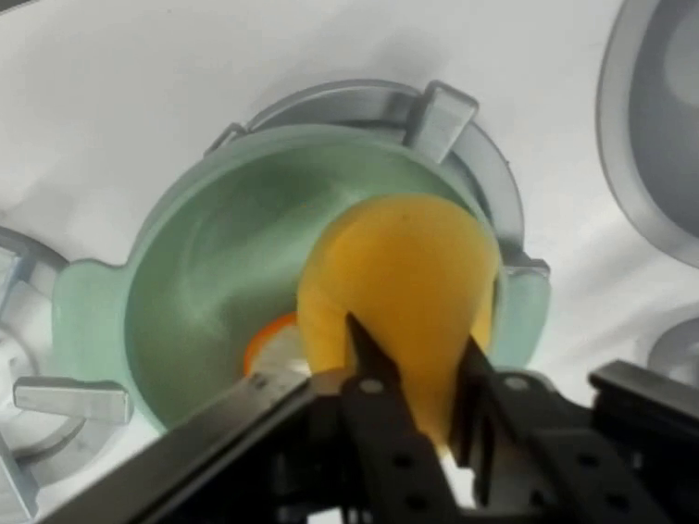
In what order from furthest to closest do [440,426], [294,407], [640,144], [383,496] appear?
[640,144]
[440,426]
[294,407]
[383,496]

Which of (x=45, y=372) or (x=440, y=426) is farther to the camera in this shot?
(x=45, y=372)

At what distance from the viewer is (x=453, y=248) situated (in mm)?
159

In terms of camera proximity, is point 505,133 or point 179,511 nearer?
point 179,511

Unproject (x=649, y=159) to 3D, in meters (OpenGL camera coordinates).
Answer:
(0.116, 0.040, -0.278)

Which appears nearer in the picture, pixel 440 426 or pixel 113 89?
pixel 440 426

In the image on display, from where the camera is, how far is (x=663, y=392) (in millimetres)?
130

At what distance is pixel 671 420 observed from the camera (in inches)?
4.81

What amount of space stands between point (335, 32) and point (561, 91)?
0.087 m

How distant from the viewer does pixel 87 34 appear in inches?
9.24

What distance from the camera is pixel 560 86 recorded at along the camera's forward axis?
262 mm

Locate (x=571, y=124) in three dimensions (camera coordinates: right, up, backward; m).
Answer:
(0.083, 0.052, -0.268)

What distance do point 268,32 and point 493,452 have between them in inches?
6.80

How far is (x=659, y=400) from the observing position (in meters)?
0.126

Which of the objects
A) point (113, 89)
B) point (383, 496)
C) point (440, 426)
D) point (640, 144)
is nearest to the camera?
point (383, 496)

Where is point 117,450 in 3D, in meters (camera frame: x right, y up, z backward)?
(-0.105, -0.085, -0.296)

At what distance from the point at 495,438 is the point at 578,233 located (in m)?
0.178

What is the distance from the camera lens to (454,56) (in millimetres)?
253

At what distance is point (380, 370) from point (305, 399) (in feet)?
0.062

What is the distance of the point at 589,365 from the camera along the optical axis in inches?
12.09

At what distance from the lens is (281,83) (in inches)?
9.80

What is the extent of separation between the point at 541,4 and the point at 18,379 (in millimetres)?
243

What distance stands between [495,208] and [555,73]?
53 mm
